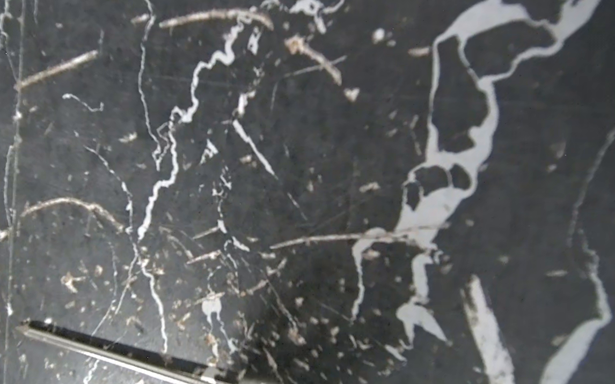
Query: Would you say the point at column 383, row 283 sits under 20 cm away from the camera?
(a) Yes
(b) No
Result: (a)
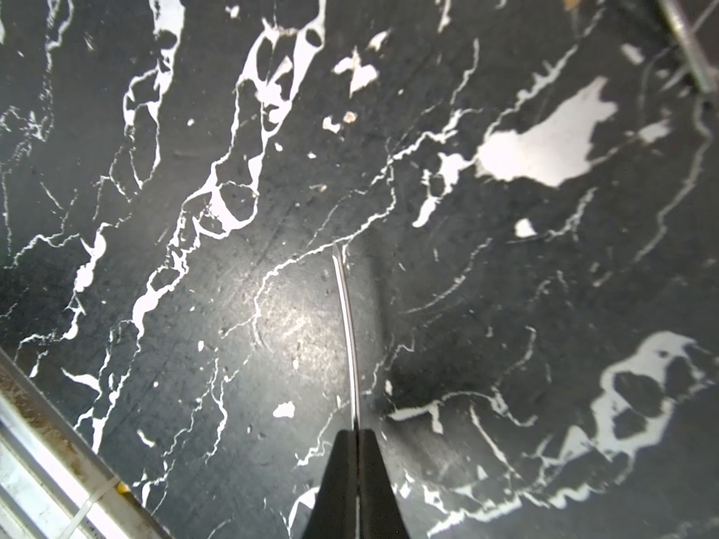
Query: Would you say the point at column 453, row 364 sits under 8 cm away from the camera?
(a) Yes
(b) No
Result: (b)
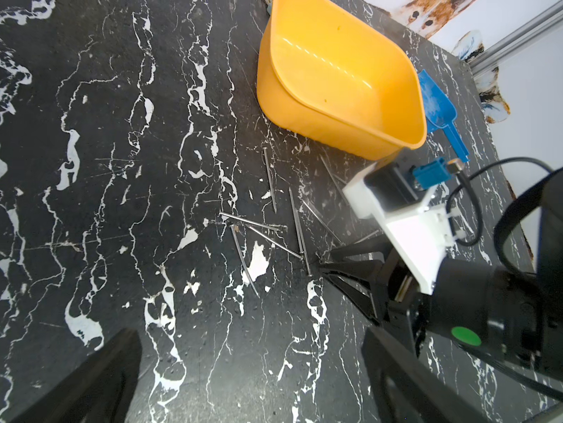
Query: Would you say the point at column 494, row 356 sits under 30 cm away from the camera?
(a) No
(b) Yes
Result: (b)
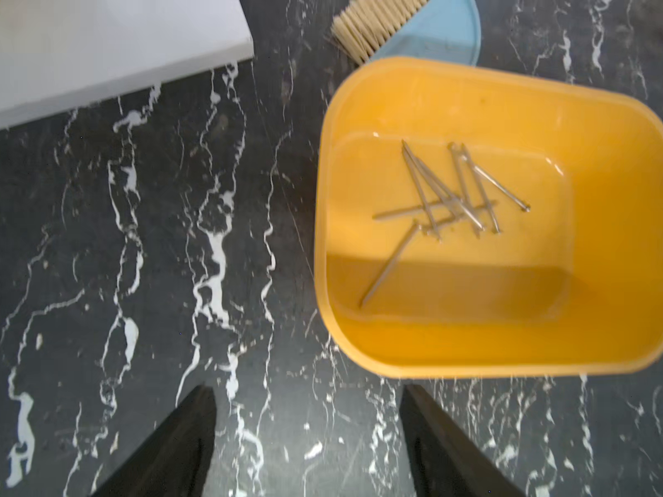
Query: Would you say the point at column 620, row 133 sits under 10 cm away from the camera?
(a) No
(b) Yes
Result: (a)
